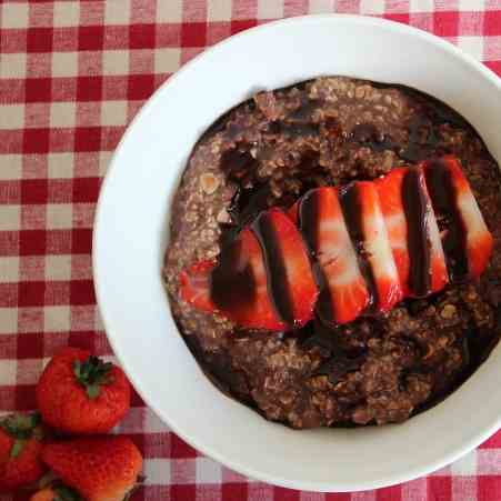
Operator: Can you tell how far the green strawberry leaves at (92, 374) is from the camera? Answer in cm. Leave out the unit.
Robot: 43.1
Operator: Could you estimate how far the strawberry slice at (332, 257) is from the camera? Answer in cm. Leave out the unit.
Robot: 40.6
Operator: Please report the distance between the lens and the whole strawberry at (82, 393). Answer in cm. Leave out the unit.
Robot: 42.8
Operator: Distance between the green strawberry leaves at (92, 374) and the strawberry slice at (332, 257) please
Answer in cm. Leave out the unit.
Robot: 8.8
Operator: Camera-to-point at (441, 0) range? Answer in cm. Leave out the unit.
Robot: 44.5
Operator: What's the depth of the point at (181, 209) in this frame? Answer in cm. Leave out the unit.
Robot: 41.8
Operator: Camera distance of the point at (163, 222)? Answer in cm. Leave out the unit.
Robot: 42.4
